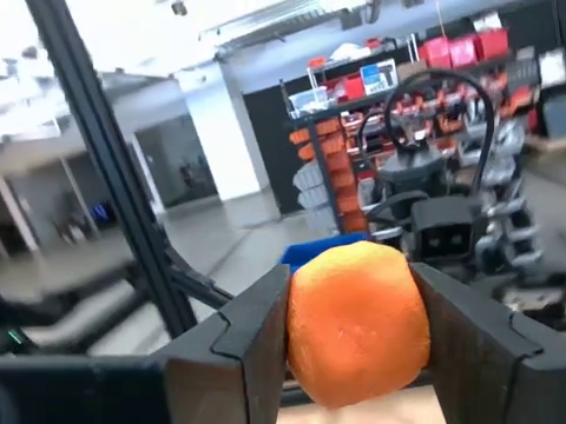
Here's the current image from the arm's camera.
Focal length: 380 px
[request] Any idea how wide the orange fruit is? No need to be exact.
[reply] ~34 mm
